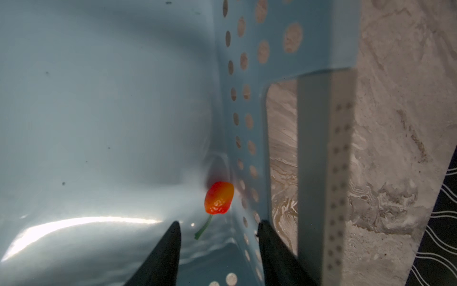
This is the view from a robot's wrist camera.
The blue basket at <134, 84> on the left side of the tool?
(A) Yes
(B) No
(A)
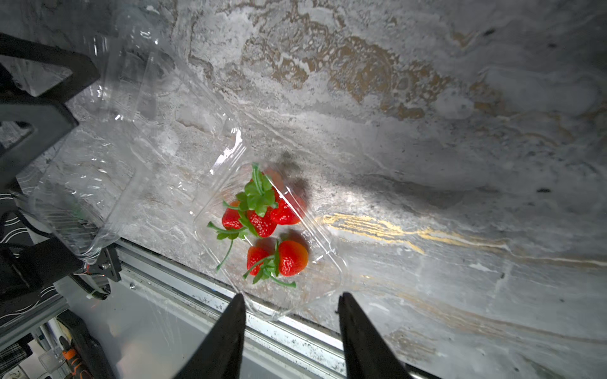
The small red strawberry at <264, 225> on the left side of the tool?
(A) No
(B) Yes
(B)
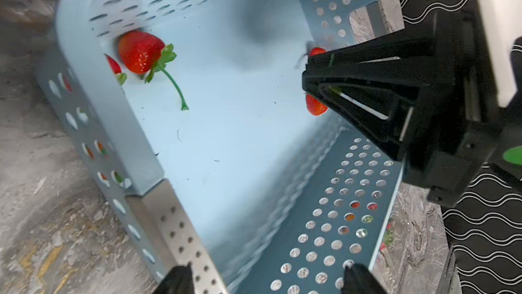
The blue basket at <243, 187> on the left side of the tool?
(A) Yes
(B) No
(A)
